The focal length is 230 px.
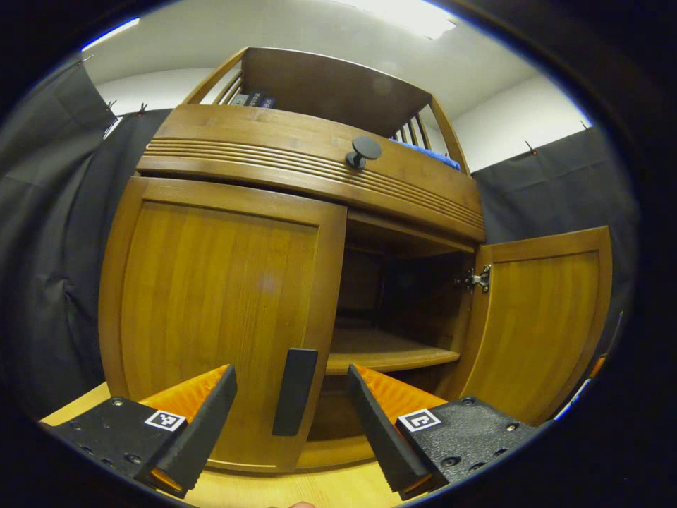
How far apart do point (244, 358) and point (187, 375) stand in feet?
0.250

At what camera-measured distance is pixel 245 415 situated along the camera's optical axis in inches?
7.71

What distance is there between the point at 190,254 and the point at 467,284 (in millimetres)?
481

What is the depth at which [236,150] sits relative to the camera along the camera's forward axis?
22.2 cm

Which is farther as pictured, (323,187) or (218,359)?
(323,187)

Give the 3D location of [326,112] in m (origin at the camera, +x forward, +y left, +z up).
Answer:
(0.646, 0.011, 0.558)

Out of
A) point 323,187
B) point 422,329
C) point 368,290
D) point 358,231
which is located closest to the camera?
point 323,187

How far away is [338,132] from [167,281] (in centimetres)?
30.7

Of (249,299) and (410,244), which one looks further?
(410,244)

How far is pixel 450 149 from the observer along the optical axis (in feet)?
1.606

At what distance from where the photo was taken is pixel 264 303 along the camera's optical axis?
0.729 feet

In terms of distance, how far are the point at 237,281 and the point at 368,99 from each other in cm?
76.7

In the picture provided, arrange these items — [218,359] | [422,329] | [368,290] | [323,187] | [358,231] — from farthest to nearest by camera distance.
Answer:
1. [368,290]
2. [422,329]
3. [358,231]
4. [323,187]
5. [218,359]

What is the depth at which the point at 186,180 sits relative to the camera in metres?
0.194

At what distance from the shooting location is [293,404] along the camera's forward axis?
19.0cm

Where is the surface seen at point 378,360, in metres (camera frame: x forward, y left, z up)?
(0.319, -0.071, -0.189)

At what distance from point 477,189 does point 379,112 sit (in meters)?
0.494

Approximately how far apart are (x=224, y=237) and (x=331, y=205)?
12.7 centimetres

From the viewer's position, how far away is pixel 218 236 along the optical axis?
20.6 centimetres

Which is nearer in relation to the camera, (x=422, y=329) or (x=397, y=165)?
(x=397, y=165)

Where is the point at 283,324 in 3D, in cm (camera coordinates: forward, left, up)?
(22.8, 5.7, -8.8)

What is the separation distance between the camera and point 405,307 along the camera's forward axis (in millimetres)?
561

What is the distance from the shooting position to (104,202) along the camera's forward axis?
0.492 meters
